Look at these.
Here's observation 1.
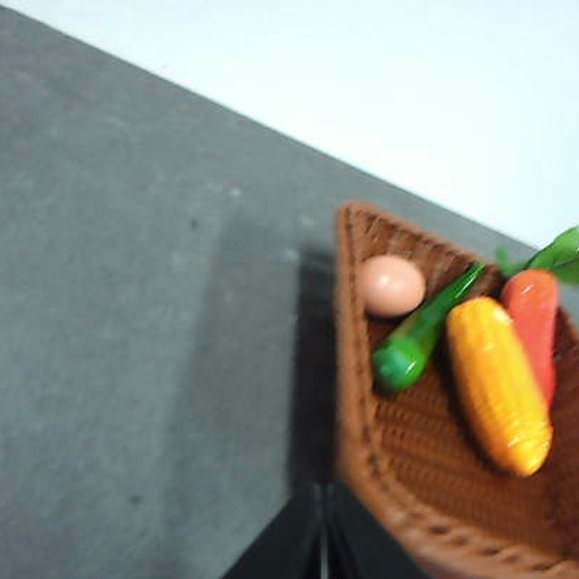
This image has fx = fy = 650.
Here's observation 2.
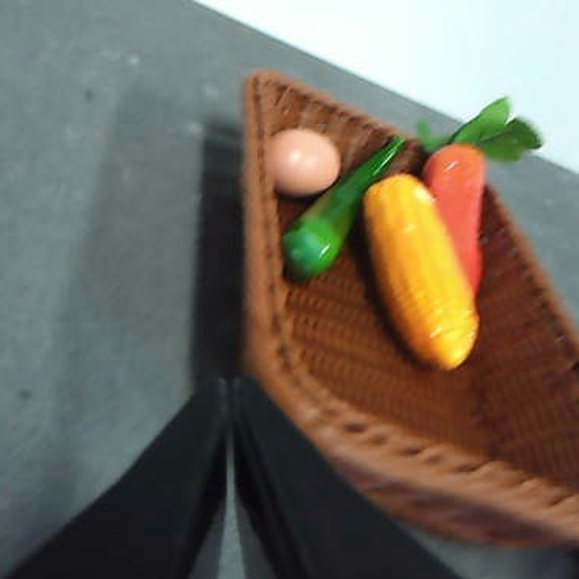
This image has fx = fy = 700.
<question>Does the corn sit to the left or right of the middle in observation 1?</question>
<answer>Right</answer>
